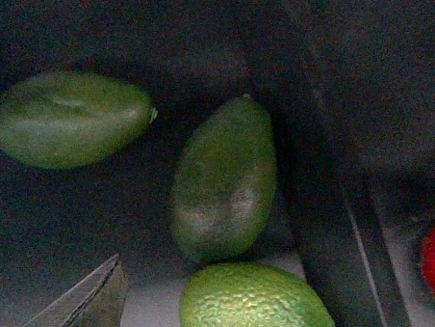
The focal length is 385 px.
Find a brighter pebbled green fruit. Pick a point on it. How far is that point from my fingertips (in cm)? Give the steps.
Where the fingertips would meet: at (272, 265), depth ≈ 10.0 cm
Brighter pebbled green fruit: at (258, 319), depth ≈ 17.7 cm
Ahead = object depth - fingertip depth = 17.7 - 10.0 = 7.7 cm
Right of the fingertips ≈ -0.1 cm
Down from the fingertips ≈ 4.3 cm
Total distance = sqrt(ahead^2 + right^2 + down^2) = sqrt(7.7^2 + (-0.1)^2 + 4.3^2) = 8.8 cm
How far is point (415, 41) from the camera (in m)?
0.262
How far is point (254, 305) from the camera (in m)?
0.179
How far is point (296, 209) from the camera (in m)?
0.228
